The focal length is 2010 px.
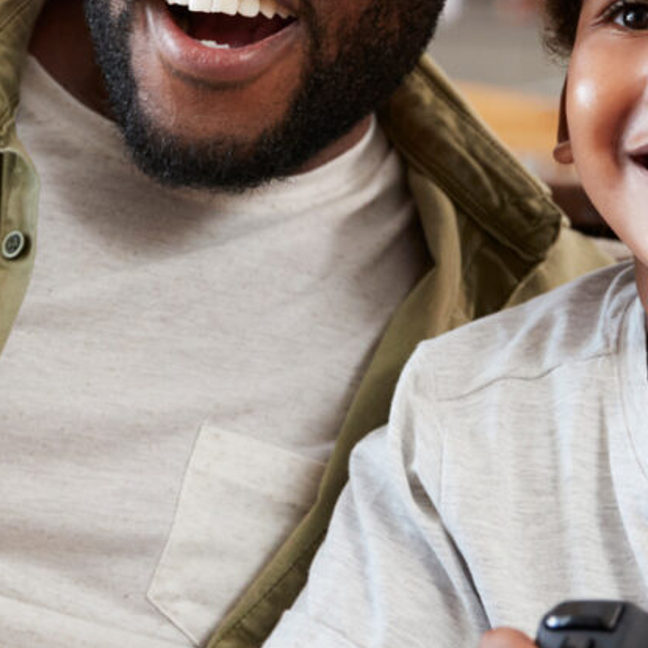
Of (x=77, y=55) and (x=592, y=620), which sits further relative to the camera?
(x=77, y=55)

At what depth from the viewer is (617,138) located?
1183mm

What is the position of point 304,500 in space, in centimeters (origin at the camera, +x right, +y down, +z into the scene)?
(-1, 11, 131)

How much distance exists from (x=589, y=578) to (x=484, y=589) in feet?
0.20

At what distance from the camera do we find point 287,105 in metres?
1.33

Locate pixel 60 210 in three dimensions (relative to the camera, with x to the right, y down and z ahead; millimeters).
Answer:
(-178, -77, 1352)

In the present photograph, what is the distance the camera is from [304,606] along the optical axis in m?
1.18

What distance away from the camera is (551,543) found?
116 cm

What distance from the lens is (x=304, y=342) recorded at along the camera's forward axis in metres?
1.36

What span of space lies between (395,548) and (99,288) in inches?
11.2

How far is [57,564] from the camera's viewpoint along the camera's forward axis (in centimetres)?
126

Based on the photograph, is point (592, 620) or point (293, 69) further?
point (293, 69)

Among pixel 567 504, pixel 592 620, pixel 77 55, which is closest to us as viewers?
pixel 592 620

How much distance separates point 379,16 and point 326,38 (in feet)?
0.18

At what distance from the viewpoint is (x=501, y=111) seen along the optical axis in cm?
327

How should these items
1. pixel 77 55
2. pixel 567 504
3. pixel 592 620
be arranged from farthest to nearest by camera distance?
pixel 77 55 > pixel 567 504 > pixel 592 620

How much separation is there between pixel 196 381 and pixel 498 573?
0.27m

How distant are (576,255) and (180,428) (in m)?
0.36

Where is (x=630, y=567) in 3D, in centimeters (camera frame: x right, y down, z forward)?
(17, 14, 114)

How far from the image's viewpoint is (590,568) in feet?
3.75

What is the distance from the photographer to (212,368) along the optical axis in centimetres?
133

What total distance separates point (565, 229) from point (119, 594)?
1.56 feet

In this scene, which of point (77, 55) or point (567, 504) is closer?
point (567, 504)
